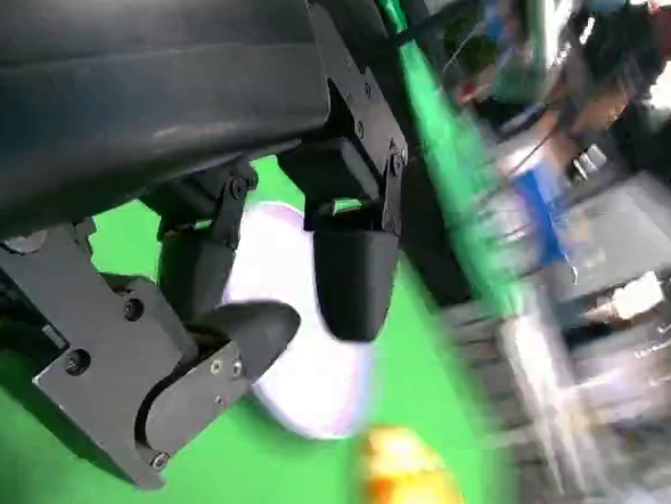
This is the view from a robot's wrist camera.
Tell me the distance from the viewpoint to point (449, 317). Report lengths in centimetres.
113.7 cm

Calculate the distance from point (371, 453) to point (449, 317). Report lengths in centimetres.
77.2 cm

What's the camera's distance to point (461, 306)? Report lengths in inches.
43.7 in

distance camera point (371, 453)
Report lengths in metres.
0.408 m

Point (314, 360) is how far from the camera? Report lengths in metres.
0.385 m

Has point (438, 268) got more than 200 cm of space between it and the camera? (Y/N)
N

